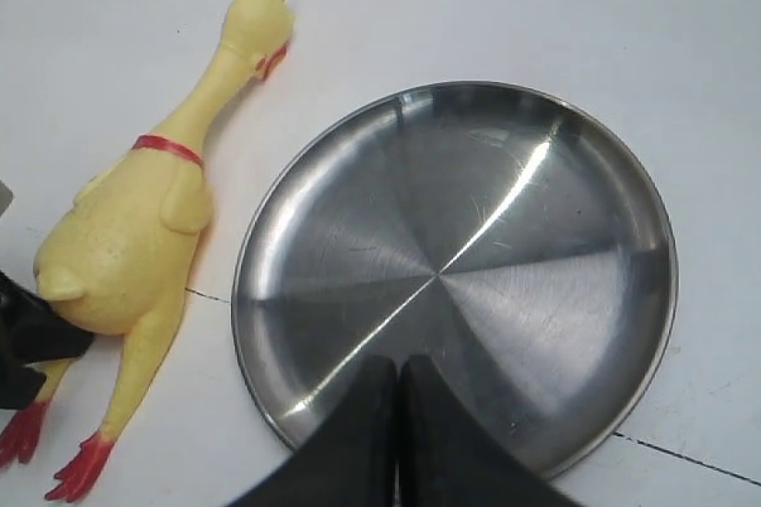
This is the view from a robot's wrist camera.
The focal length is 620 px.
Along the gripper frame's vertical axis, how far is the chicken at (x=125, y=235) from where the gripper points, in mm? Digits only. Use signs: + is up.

-44

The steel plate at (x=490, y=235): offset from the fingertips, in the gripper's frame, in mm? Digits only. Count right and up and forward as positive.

66, -48, 270

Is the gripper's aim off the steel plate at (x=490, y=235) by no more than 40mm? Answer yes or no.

No

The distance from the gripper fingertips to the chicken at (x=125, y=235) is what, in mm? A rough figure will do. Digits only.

309

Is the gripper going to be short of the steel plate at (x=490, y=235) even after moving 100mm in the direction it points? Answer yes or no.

Yes

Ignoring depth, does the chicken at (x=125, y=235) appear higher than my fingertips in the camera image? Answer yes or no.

Yes

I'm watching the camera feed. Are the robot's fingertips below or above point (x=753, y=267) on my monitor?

Below

